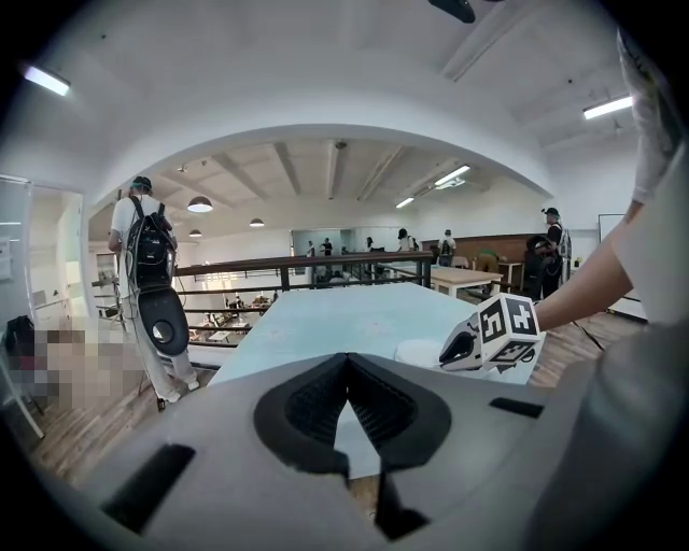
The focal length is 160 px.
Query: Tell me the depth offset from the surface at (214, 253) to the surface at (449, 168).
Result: About -1.93 meters.
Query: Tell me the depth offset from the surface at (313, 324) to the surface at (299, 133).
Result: About 0.56 meters.
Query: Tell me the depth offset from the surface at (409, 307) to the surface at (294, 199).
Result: About 4.93 meters.
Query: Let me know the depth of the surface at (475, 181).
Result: About 3.27 meters.
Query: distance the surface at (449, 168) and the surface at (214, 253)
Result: About 8.30 meters.
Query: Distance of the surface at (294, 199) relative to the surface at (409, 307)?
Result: About 6.16 meters.
